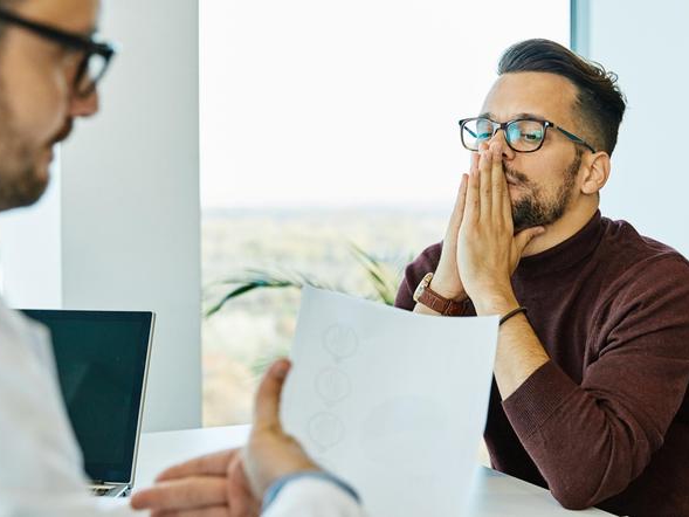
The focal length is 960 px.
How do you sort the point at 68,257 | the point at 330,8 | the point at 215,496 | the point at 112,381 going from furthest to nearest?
the point at 330,8 → the point at 68,257 → the point at 112,381 → the point at 215,496

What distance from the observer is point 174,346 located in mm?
2118

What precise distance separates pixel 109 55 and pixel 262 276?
1914 millimetres

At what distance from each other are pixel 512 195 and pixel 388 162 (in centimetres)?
114

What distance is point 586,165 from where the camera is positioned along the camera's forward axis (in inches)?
66.3

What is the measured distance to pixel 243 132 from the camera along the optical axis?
8.71ft

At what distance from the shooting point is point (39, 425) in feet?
1.88

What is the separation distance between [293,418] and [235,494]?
12.0 inches

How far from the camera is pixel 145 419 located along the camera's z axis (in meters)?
2.10

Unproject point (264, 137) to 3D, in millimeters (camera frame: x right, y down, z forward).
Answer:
(-222, -339, 2687)

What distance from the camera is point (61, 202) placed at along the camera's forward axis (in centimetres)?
198

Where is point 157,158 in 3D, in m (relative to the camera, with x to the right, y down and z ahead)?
(-0.40, -0.22, 2.07)

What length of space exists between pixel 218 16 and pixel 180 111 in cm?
62

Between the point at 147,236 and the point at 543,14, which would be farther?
the point at 543,14

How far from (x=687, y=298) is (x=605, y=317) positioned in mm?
131

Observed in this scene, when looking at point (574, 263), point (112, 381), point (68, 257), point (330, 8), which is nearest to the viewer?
point (112, 381)

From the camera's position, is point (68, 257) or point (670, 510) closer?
point (670, 510)

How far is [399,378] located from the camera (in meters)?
1.14

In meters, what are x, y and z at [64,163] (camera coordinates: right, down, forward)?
(-0.57, -0.20, 1.97)

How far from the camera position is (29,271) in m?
2.02

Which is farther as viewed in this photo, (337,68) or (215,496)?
(337,68)

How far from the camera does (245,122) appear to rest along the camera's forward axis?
8.70ft

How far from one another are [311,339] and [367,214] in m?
1.64
